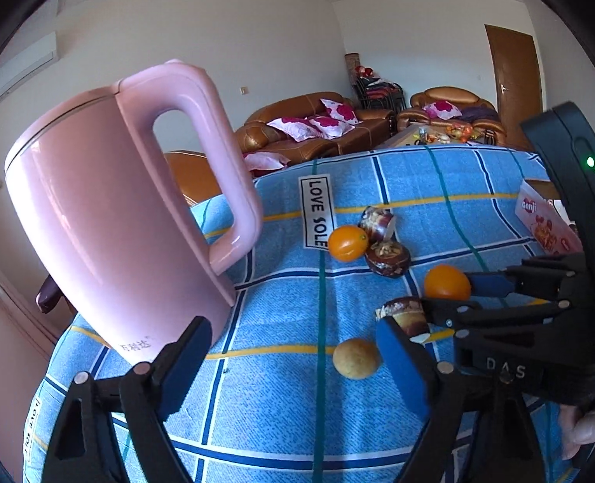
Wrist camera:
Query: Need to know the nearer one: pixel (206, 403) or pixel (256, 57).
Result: pixel (206, 403)
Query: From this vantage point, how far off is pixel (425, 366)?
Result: approximately 6.7 centimetres
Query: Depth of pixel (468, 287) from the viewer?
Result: approximately 13.8 centimetres
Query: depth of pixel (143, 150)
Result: approximately 12.1 centimetres
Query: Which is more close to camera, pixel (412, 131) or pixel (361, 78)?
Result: pixel (412, 131)
